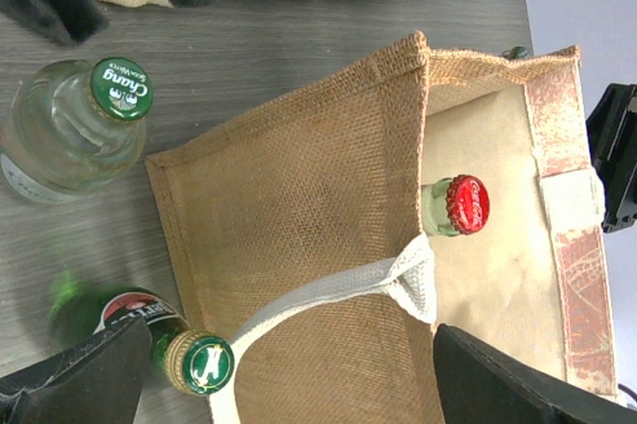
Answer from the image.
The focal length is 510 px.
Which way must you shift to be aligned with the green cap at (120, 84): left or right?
left
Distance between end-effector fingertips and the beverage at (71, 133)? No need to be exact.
15 cm
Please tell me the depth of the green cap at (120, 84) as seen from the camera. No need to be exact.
21 cm
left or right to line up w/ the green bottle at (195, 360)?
left
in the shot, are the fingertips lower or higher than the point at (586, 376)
higher
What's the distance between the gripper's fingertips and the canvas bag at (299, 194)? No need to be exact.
14 cm
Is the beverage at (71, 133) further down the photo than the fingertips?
no
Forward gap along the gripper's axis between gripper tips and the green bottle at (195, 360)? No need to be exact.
2 cm
